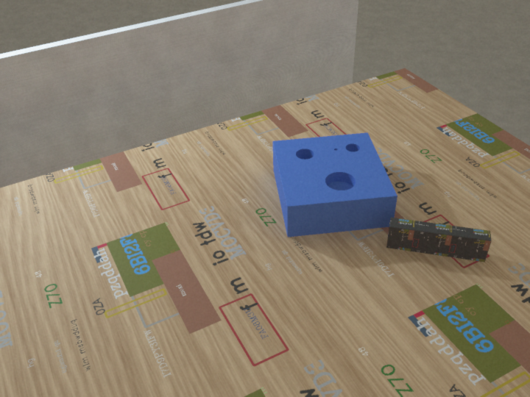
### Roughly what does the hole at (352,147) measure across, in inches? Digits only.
1

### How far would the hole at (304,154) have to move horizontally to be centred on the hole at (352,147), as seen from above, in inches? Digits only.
3

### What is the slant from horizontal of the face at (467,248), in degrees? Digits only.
90

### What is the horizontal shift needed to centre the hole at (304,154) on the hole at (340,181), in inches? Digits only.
4

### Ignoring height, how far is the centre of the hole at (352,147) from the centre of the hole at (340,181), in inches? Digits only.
4

